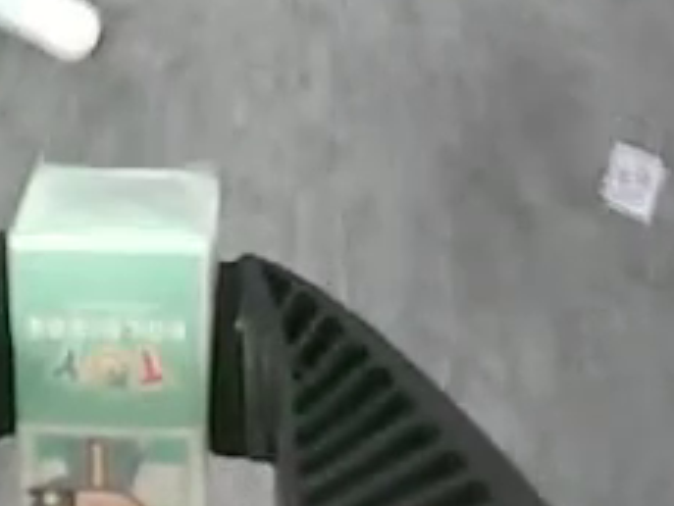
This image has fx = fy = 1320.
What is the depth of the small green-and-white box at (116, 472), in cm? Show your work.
Actual size ≈ 1.8 cm
Opposite edges: (18, 470), (203, 475)
Size in the image = sqrt((203 - 18)^2 + (475 - 470)^2) = 185 px
Depth = focal length * actual size / size in the image = 1320 * 1.8 / 185 = 12.8 cm
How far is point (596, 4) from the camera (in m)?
0.29
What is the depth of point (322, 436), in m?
0.11
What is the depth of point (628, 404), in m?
0.29
